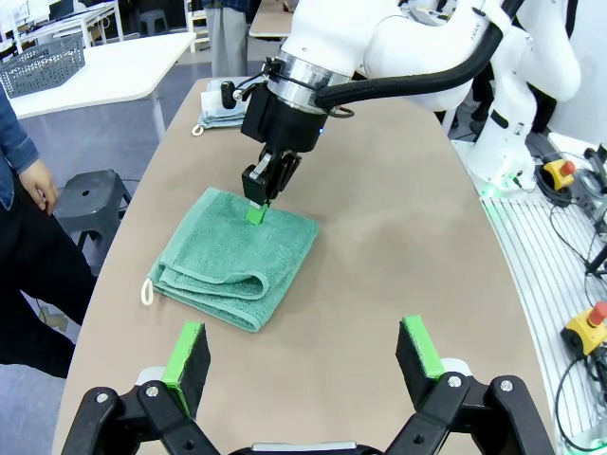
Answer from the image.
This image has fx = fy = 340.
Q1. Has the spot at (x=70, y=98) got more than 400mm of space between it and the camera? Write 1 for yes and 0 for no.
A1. 1

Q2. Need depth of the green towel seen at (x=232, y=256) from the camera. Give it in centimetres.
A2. 45.0cm

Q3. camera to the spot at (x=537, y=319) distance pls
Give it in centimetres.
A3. 55.6cm

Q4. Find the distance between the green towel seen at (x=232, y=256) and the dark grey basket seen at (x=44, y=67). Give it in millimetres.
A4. 1077mm

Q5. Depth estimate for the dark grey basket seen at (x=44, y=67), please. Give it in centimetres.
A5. 84.5cm

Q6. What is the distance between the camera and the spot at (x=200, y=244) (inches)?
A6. 18.1in

